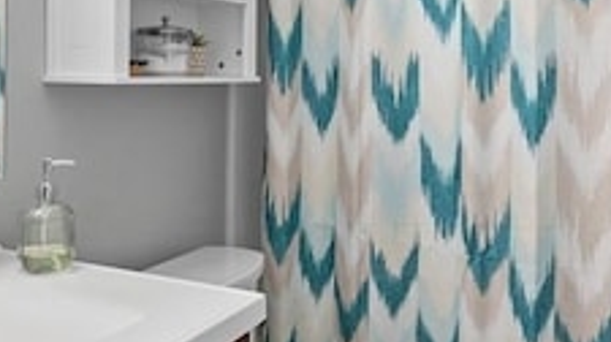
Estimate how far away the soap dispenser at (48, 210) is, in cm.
132.0
